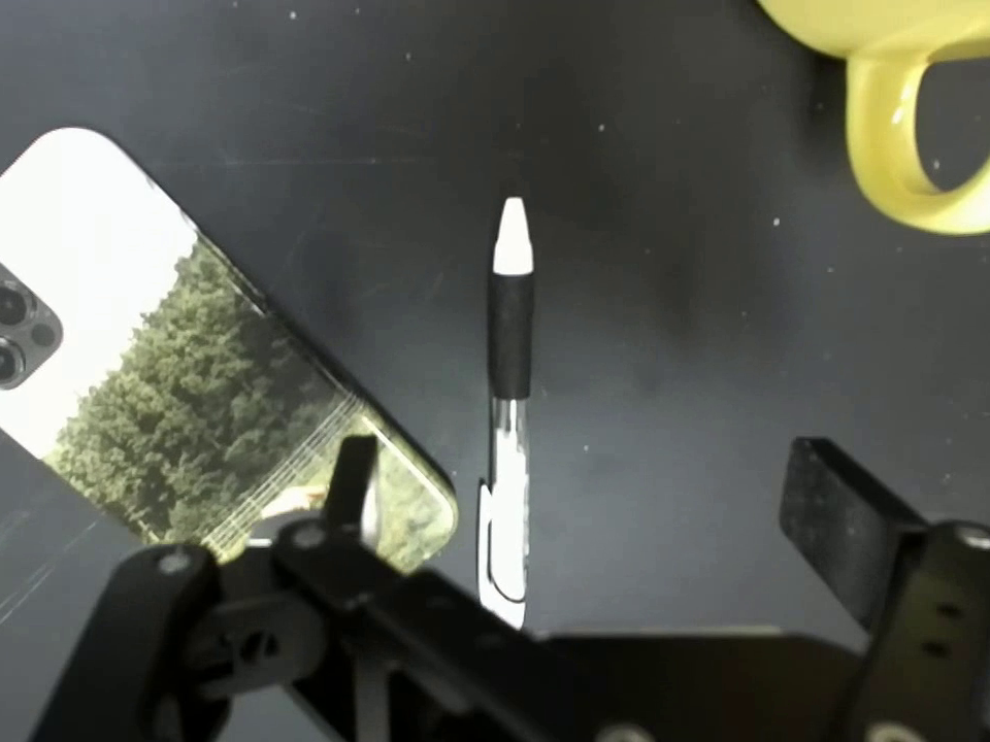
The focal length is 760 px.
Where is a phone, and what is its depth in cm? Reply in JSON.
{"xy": [81, 315], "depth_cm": 19.3}
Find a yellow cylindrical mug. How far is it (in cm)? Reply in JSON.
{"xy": [892, 37], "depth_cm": 16.3}
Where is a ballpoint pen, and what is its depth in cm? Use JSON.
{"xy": [503, 493], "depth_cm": 22.3}
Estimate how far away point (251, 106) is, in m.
0.188
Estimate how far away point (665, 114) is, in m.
0.197
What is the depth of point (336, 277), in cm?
20.3
